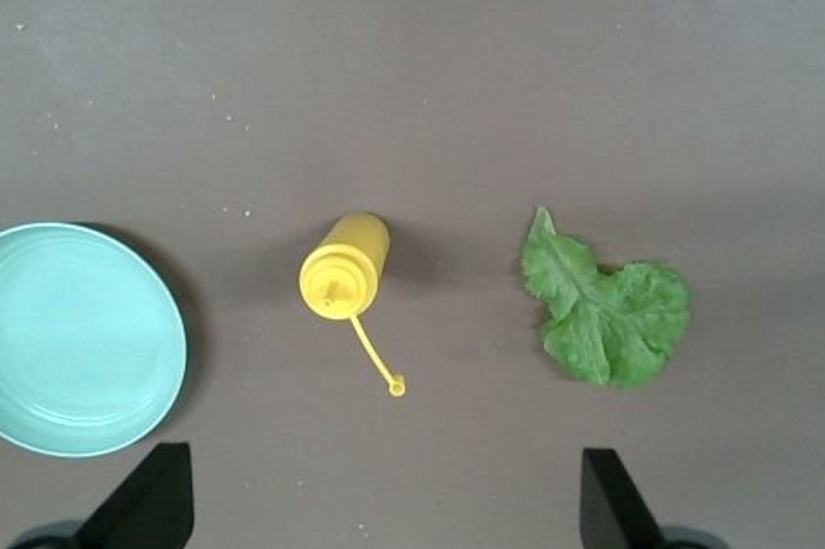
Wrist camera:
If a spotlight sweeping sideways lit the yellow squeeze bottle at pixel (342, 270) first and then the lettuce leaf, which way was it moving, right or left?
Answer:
Right
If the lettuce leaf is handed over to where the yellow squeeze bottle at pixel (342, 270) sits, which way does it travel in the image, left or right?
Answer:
Left
